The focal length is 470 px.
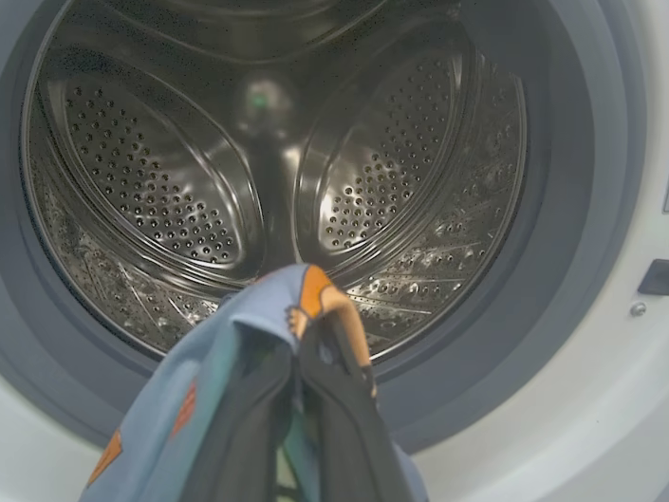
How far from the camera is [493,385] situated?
0.955ft

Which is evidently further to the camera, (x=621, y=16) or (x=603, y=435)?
(x=603, y=435)

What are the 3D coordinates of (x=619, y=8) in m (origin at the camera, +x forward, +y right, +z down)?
(0.191, 0.120, -0.102)

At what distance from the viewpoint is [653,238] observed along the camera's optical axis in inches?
10.20

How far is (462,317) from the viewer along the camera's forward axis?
0.334 metres

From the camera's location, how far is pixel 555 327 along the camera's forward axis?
0.277 metres

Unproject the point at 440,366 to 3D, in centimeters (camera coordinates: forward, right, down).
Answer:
(32.2, 7.1, 7.8)

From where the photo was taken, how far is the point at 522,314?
29.1 cm

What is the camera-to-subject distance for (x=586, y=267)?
10.28 inches

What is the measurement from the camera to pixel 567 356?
289 millimetres

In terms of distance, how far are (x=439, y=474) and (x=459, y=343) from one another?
85 mm

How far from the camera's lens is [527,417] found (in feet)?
1.000

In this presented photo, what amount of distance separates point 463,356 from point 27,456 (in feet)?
0.862

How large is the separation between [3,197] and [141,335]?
150 millimetres

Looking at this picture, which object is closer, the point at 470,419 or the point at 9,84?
the point at 9,84

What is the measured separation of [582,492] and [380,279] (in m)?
0.309

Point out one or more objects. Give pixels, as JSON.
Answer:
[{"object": "cloth", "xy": [269, 307]}, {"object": "steel drum", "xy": [269, 127]}]

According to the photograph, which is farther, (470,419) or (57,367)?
(470,419)
